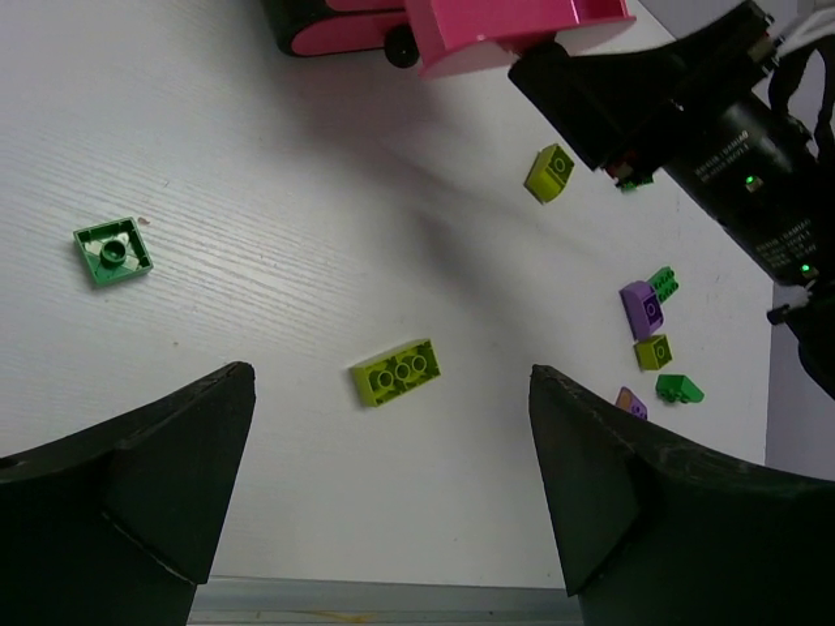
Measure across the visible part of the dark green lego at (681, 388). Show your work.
True size: about 4.8 cm
Edges: (656, 388), (699, 388)
Size in the image = 699 - 656 = 43 px
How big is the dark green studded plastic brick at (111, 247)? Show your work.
True size: about 3.3 cm
Edges: (102, 224), (124, 279)
Size in the image = sqrt((124 - 102)^2 + (279 - 224)^2) = 59 px
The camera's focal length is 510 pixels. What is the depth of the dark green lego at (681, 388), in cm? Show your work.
Depth = focal length * true size / size in the image = 510 * 4.8 / 43 = 56.9 cm
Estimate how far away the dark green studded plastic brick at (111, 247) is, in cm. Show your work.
Depth = focal length * true size / size in the image = 510 * 3.3 / 59 = 28.5 cm
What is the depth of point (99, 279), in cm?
29.6
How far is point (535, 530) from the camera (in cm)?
48.3
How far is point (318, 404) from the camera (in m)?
0.38
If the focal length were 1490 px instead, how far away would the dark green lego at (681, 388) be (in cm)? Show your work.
Depth = focal length * true size / size in the image = 1490 * 4.8 / 43 = 166.3 cm
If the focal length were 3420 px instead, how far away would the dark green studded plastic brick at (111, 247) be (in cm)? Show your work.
Depth = focal length * true size / size in the image = 3420 * 3.3 / 59 = 191.3 cm
